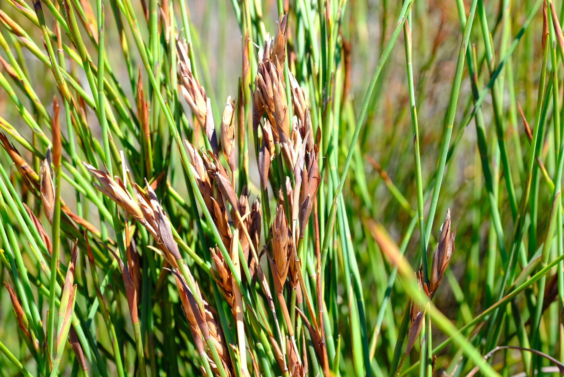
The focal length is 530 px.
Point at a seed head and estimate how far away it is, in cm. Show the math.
Pixel: (442, 254)
Edge pixels: (432, 296), (450, 210)
Span in pixels = sqrt((450 - 432)^2 + (296 - 210)^2) = 88 px
Real span: about 2.3 cm
Distance from the camera = focal length * real span / span in pixels = 530 * 2.3 / 88 = 13.9 cm
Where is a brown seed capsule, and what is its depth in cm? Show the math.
Pixel: (308, 188)
Edge pixels: (300, 237), (315, 146)
Span in pixels = sqrt((315 - 300)^2 + (237 - 146)^2) = 92 px
Real span: about 2.6 cm
Distance from the camera = focal length * real span / span in pixels = 530 * 2.6 / 92 = 15.0 cm
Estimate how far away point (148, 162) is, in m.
0.187
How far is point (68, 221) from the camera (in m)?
0.184
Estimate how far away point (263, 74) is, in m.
0.149
